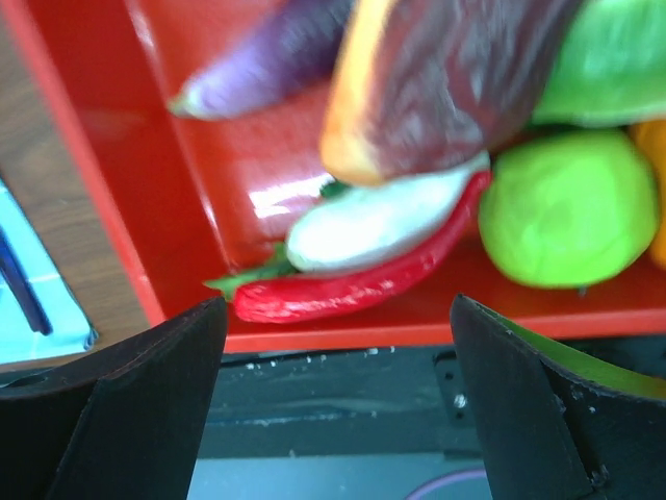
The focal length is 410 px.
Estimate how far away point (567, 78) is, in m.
0.15
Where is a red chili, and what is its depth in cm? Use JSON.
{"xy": [289, 299], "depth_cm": 22.0}
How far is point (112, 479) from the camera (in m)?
0.08
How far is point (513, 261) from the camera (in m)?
0.20
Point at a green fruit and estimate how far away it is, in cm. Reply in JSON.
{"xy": [569, 205], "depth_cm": 17.4}
